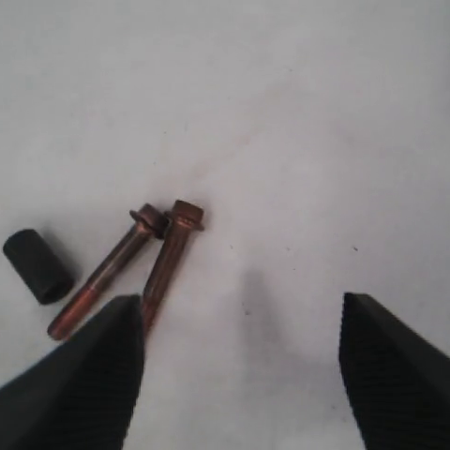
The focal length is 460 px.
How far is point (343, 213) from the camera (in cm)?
19.6
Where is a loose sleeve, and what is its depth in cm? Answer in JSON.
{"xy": [38, 265], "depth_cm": 19.9}
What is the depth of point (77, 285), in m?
0.207
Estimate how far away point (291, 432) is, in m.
0.176
